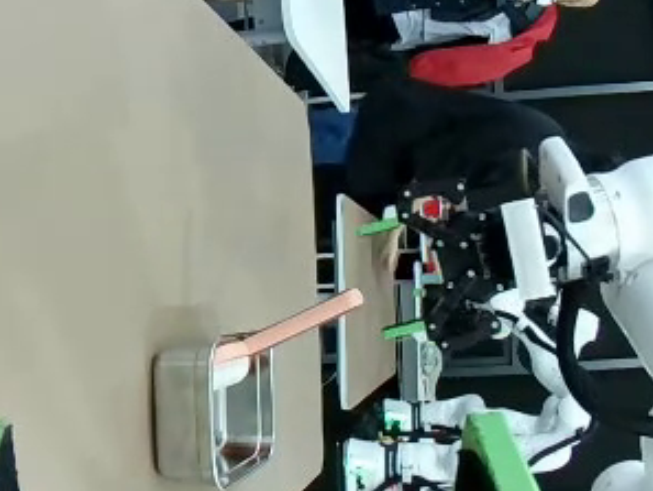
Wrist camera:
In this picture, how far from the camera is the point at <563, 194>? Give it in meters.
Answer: 0.639 m
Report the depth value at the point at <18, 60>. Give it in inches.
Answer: 18.0 in
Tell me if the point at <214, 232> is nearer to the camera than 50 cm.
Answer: No
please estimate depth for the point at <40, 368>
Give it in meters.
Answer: 0.467 m
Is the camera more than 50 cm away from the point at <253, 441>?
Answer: Yes
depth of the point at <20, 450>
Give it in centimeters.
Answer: 43.6 cm
